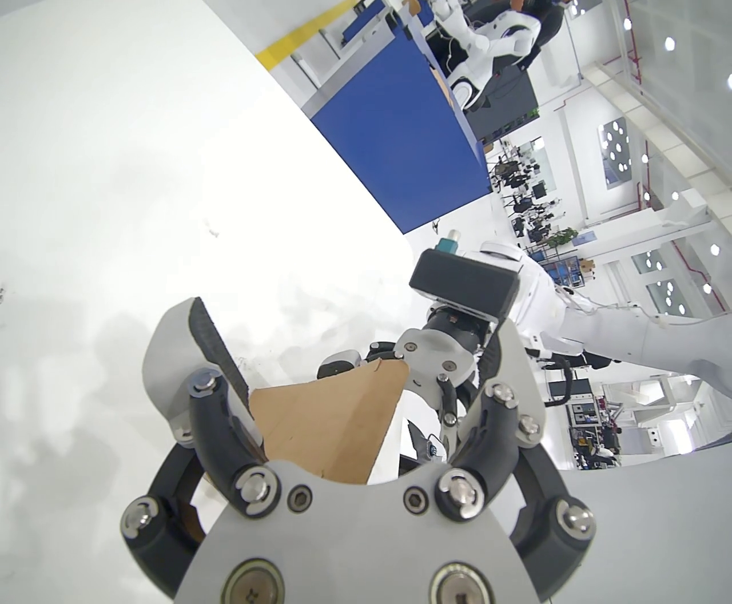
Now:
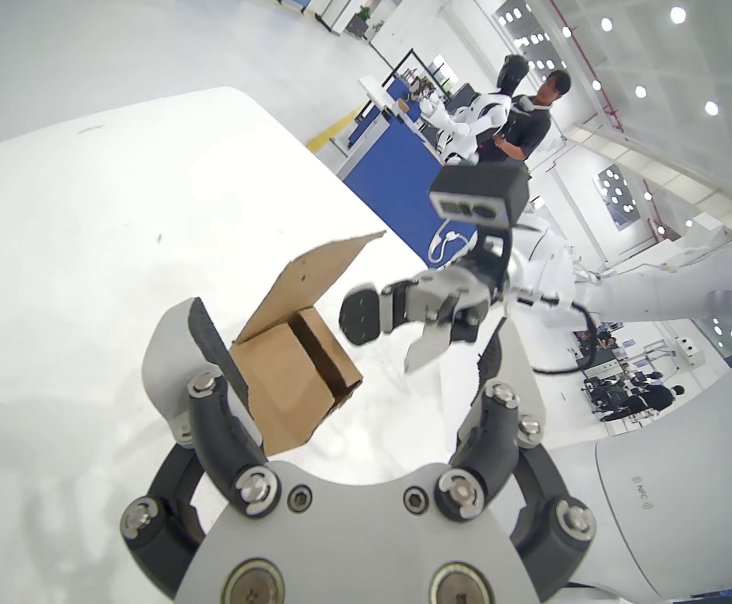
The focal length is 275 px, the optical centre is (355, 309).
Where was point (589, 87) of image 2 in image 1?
[620, 25]
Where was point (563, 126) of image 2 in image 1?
[583, 62]
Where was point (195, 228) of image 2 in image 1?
[68, 260]
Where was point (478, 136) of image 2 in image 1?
[496, 60]
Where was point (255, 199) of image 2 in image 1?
[178, 181]
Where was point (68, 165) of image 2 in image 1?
out of view
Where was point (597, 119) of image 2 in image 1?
[618, 62]
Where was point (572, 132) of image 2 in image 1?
[590, 71]
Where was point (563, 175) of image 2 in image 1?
[569, 118]
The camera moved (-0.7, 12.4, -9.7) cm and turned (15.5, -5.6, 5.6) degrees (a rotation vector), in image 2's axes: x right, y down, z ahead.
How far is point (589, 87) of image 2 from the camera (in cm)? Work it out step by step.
Match in image 1: (620, 25)
Lens distortion: too large to triangulate
Depth ≈ 540.2 cm
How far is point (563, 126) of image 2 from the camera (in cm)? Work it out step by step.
Match in image 1: (583, 62)
Lens distortion: too large to triangulate
Depth ≈ 601.0 cm
